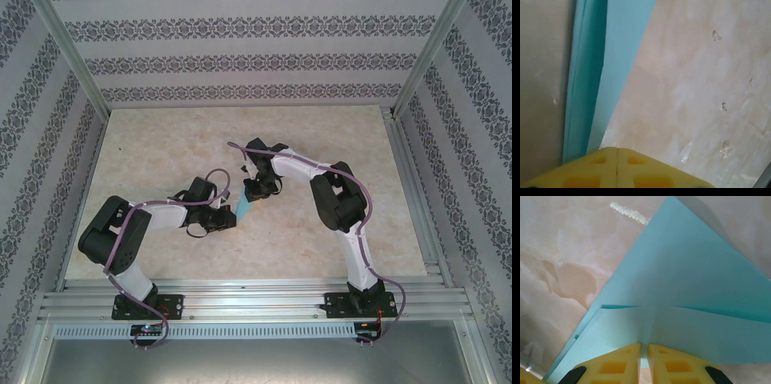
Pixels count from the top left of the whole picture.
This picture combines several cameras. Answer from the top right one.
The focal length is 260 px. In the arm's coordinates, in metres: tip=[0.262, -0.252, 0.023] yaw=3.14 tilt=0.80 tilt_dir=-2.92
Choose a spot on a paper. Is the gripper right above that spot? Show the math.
Paper: at (606, 8)
Spot straight below the gripper: (600, 149)
Gap right in the picture ≈ 0.003 m
Gap up in the picture ≈ 0.055 m
Picture right, in the arm's axes = (cos(yaw), sin(yaw)) = (cos(3.14), sin(3.14)) = (-1.000, 0.002)
Picture up, in the arm's axes = (-sin(yaw), cos(yaw)) = (-0.002, -1.000)
Move = gap right × picture right + gap up × picture up = 0.003 × (-1.000, 0.002) + 0.055 × (-0.002, -1.000) = (-0.003, -0.055) m
Target = tip + move = (0.262, -0.252) + (-0.003, -0.055) = (0.259, -0.307) m
Length of the move = √((-0.003)² + (-0.055)²) = 0.055 m
Lined up (within 0.02 m)? 0.055 ≥ 0.02, so no
